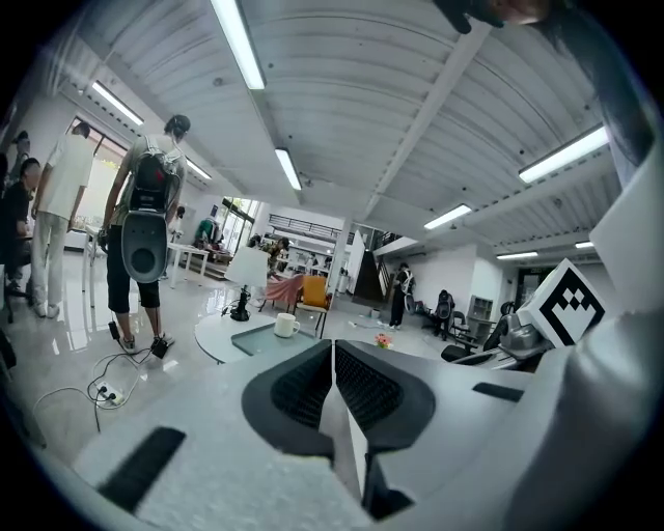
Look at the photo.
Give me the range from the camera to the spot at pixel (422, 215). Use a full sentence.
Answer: The z-distance from the camera to the spot at pixel (422, 215) is 3.34 m.
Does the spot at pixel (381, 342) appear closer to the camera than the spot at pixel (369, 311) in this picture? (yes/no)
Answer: Yes.
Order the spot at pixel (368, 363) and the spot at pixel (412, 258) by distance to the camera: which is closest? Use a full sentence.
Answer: Looking at the spot at pixel (368, 363) and the spot at pixel (412, 258), the camera sits closer to the spot at pixel (368, 363).
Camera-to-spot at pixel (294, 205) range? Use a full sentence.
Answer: Measured from the camera, the spot at pixel (294, 205) is 4.28 m away.
